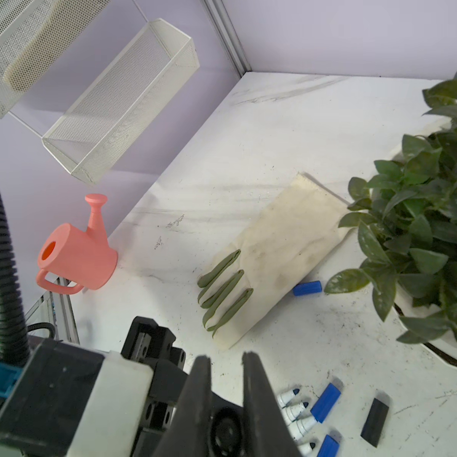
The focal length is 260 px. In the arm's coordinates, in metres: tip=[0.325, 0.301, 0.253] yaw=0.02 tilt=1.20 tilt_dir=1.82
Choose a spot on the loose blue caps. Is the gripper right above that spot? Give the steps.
Loose blue caps: pixel (326, 401)
Spot straight below the gripper: (339, 410)
Offset right in the picture ≈ -0.008 m
Offset up in the picture ≈ 0.006 m
Picture right, in the arm's axes = (cos(yaw), sin(yaw)) = (cos(0.02), sin(0.02)) = (1.000, 0.020)
Picture up, in the arm's axes = (-sin(yaw), cos(yaw)) = (-0.020, 1.000)
Move = offset right × picture right + offset up × picture up = -0.008 × (1.000, 0.020) + 0.006 × (-0.020, 1.000) = (-0.008, 0.006) m
Target = tip + move = (0.325, 0.301) + (-0.008, 0.006) = (0.317, 0.307) m
Distance to move = √((-0.008)² + 0.006²) = 0.010 m
Lined up (within 0.02 m)? 0.010 < 0.02, so yes
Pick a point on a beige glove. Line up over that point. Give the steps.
Beige glove: pixel (279, 253)
Spot straight below the gripper: (339, 410)
Offset right in the picture ≈ -0.030 m
Offset up in the picture ≈ 0.169 m
Picture right, in the arm's axes = (cos(yaw), sin(yaw)) = (cos(0.02), sin(0.02)) = (1.000, 0.020)
Picture up, in the arm's axes = (-sin(yaw), cos(yaw)) = (-0.020, 1.000)
Move = offset right × picture right + offset up × picture up = -0.030 × (1.000, 0.020) + 0.169 × (-0.020, 1.000) = (-0.033, 0.168) m
Target = tip + move = (0.325, 0.301) + (-0.033, 0.168) = (0.292, 0.469) m
Distance to move = √((-0.033)² + 0.168²) = 0.171 m
Already lined up (within 0.02 m)? 0.171 ≥ 0.02, so no
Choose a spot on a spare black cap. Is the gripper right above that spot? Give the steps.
Spare black cap: pixel (375, 422)
Spot straight below the gripper: (339, 410)
Offset right in the picture ≈ 0.031 m
Offset up in the picture ≈ -0.011 m
Picture right, in the arm's axes = (cos(yaw), sin(yaw)) = (cos(0.02), sin(0.02)) = (1.000, 0.020)
Picture up, in the arm's axes = (-sin(yaw), cos(yaw)) = (-0.020, 1.000)
Move = offset right × picture right + offset up × picture up = 0.031 × (1.000, 0.020) + (-0.011) × (-0.020, 1.000) = (0.031, -0.010) m
Target = tip + move = (0.325, 0.301) + (0.031, -0.010) = (0.356, 0.291) m
Distance to move = √(0.031² + (-0.010)²) = 0.033 m
Lined up (within 0.02 m)? 0.033 ≥ 0.02, so no
